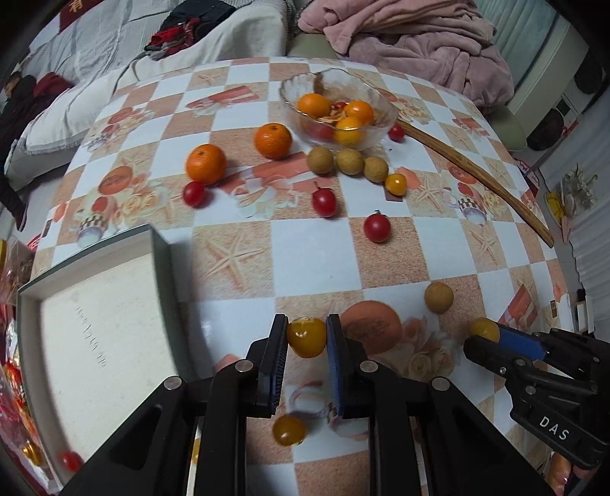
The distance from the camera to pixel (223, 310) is sixteen centimetres.
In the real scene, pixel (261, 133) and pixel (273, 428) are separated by twenty-four centimetres, point to point.
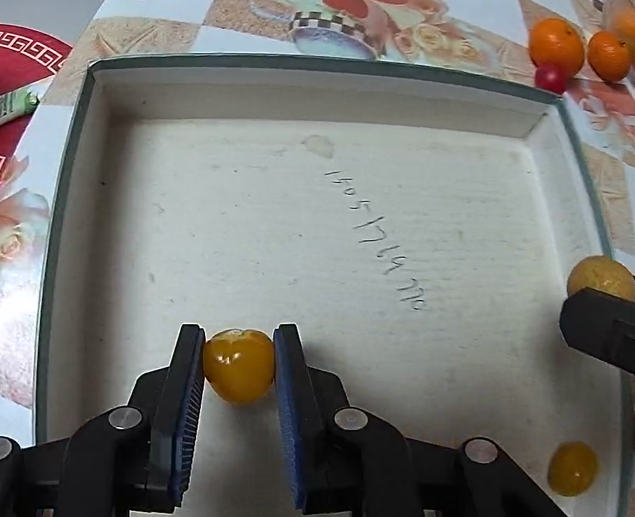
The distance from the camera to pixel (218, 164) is sixteen centimetres.
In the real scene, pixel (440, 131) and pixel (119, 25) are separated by seventeen centimetres, point to point.
